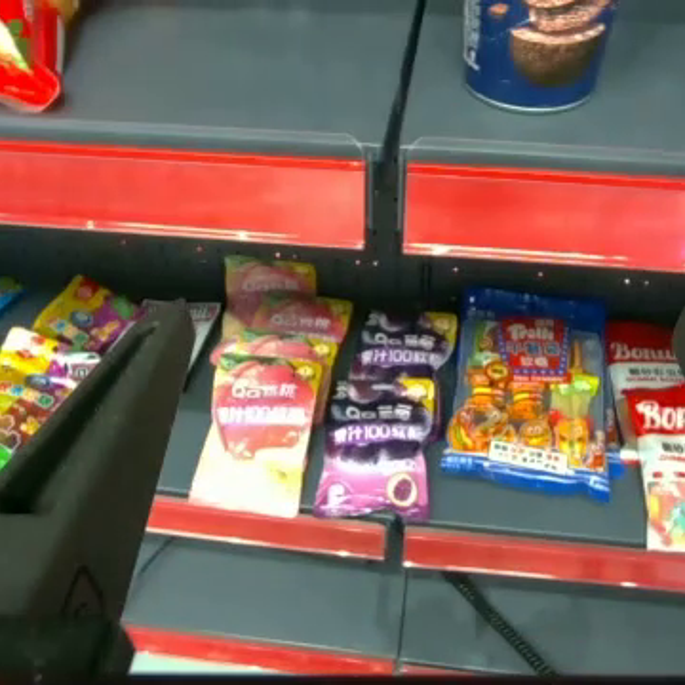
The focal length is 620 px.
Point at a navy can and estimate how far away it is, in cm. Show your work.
Location: (533, 39)
Edges: (465, 56), (602, 56)
Size in pixels = 602 - 465 = 137 px
True size ≈ 6.1 cm
Distance from the camera = focal length × true size / size in pixels = 620 × 6.1 / 137 = 27.6 cm
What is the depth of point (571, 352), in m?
0.673
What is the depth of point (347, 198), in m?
0.277
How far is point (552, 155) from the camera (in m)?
0.262
